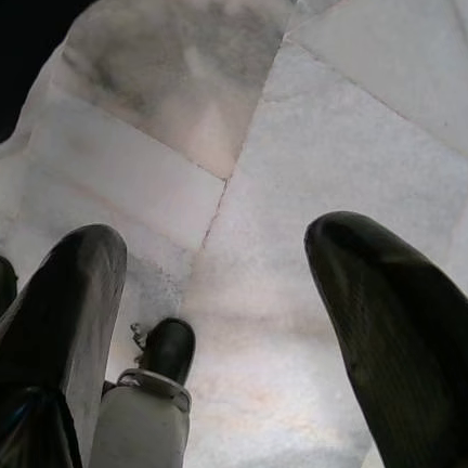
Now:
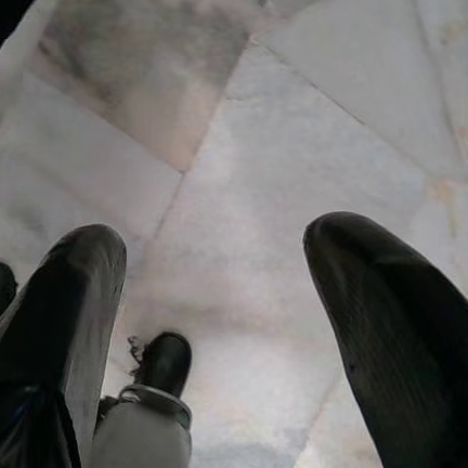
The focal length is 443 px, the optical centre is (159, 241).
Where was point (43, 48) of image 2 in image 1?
[69, 60]
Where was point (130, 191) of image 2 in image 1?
[172, 202]
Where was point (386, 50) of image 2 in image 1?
[424, 41]
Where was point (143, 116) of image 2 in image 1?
[180, 124]
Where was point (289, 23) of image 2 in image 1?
[324, 19]
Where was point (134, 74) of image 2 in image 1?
[167, 81]
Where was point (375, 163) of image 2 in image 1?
[420, 157]
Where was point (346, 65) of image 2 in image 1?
[384, 59]
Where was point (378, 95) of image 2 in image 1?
[419, 88]
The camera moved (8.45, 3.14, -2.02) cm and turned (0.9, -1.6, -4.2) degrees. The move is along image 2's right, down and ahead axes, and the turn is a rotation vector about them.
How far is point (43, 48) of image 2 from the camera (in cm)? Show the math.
Same point in image 1: (69, 60)
Lens distortion: small
With the camera's turn undone = (69, 60) rotated by (-0.9, 1.6, 4.2) degrees = (95, 63)
Disparity in x = 95 - 43 = 52 px
Pixels from centre = 95 - 159 = -64 px
Depth = (focal length × move right - pixels from centre × move ahead) / disparity = (443 × 8.45 - (-64) × (-2.02)) / 52 = (3743.35 - 129.28) / 52 = 3614.07 / 52 = 69.5 cm
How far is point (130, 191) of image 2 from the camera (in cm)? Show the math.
Same point in image 1: (172, 202)
Lens distortion: small
With the camera's turn undone = (172, 202) rotated by (-0.9, 1.6, 4.2) degrees = (187, 210)
Disparity in x = 187 - 130 = 57 px
Pixels from centre = 187 - 159 = 28 px
Depth = (focal length × move right - pixels from centre × move ahead) / disparity = (443 × 8.45 - 28 × (-2.02)) / 57 = (3743.35 - (-56.56)) / 57 = 3799.91 / 57 = 66.7 cm
